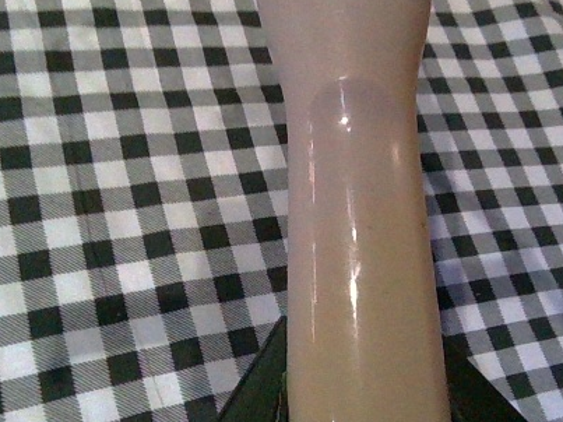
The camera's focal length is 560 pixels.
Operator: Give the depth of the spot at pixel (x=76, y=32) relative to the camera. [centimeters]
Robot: 23.6 centimeters
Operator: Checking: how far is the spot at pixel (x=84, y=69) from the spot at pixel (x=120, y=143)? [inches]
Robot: 1.4 inches
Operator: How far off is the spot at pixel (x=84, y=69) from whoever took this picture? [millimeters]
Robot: 231 millimeters
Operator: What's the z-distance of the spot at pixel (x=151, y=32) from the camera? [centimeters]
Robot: 24.5 centimeters
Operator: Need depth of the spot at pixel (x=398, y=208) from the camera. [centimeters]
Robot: 8.2 centimeters
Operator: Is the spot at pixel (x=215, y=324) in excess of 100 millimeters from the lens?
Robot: Yep
